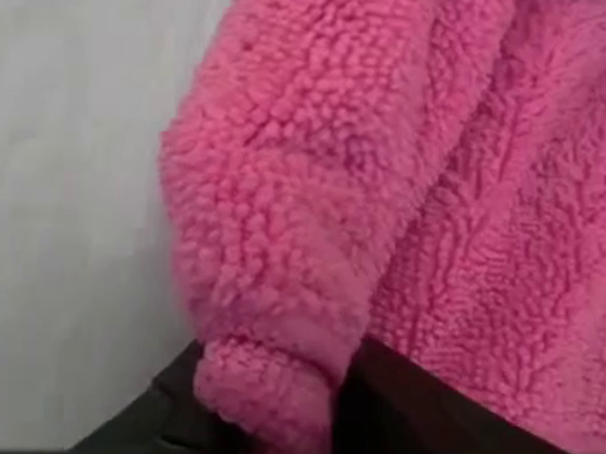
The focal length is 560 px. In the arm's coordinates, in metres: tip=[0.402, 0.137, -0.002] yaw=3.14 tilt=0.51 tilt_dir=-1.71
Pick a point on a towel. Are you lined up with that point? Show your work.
Towel: at (273, 321)
Going straight down, the gripper lands at: (281, 330)
Error right in the image ≈ -0.007 m
Error up in the image ≈ 0.002 m
Image right, in the arm's axes = (cos(yaw), sin(yaw)) = (cos(3.14), sin(3.14)) = (-1.000, 0.002)
Image up, in the arm's axes = (-sin(yaw), cos(yaw)) = (-0.002, -1.000)
Move = error right × image right + error up × image up = -0.007 × (-1.000, 0.002) + 0.002 × (-0.002, -1.000) = (0.007, -0.002) m
New position = tip + move = (0.402, 0.137) + (0.007, -0.002) = (0.409, 0.135) m
Distance to move = √(0.007² + (-0.002)²) = 0.007 m
Lined up (within 0.02 m)? 0.007 < 0.02, so yes
